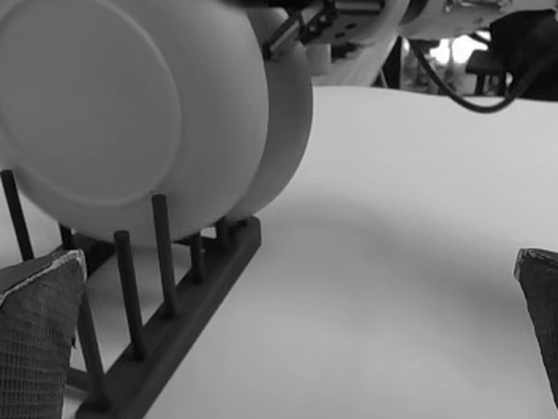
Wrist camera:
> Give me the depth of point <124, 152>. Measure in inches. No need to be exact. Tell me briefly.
From where the picture was taken, point <124, 152> is about 12in away.
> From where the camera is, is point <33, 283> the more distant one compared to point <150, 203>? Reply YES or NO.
NO
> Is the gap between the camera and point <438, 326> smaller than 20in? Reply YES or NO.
YES
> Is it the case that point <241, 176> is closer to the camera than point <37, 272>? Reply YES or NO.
NO
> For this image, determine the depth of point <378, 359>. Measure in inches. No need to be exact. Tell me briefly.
In this image, the depth of point <378, 359> is roughly 13in.
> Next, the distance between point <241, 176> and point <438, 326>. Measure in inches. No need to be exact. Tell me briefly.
The straight-line distance between point <241, 176> and point <438, 326> is 5in.
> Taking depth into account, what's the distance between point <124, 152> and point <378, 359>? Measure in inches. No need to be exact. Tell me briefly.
The estimated distance from point <378, 359> to point <124, 152> is 7in.
